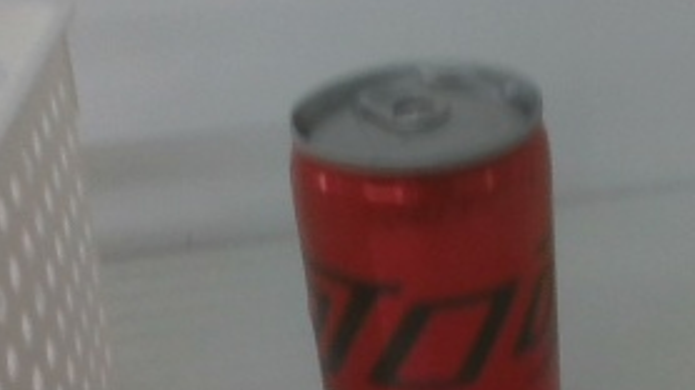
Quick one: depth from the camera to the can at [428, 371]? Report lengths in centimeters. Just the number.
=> 23.0
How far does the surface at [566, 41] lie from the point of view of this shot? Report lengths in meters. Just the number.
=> 0.504
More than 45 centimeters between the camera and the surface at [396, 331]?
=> No.
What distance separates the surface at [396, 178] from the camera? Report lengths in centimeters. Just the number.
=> 21.3
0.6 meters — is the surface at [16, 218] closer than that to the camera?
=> Yes.
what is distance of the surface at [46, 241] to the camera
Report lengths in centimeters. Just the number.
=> 30.9
